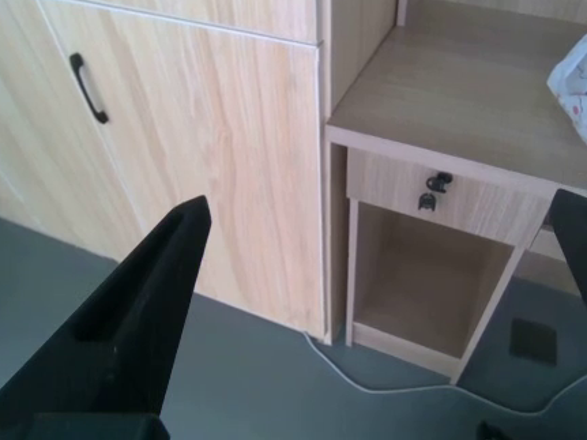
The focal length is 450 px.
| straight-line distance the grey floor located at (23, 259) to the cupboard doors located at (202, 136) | 88.5cm |
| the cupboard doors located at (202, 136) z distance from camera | 74.3cm |
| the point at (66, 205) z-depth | 112.3cm |
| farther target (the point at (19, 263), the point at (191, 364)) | The point at (19, 263) |
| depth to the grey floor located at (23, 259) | 133.4cm |
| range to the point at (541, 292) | 113.3cm |
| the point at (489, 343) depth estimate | 106.9cm |
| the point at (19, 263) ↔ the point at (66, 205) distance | 33.9cm |
